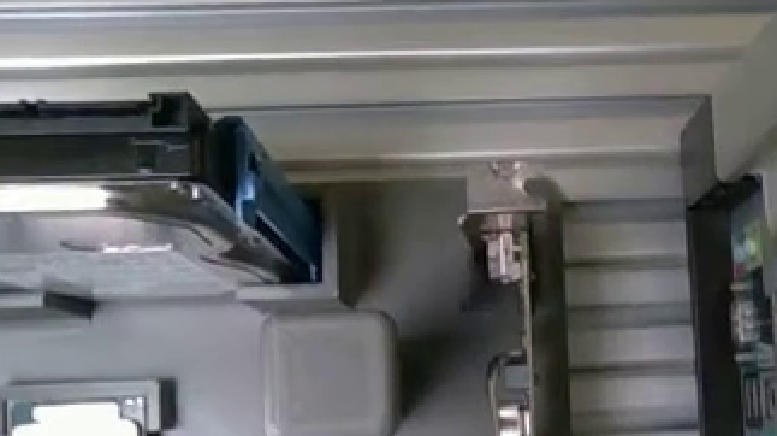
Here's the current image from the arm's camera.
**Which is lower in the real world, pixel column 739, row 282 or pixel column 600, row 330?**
pixel column 600, row 330

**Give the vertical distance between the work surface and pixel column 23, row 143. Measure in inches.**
~6.1 in

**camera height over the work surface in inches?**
~13.9 in

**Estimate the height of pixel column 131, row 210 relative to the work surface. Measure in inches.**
~5.8 in

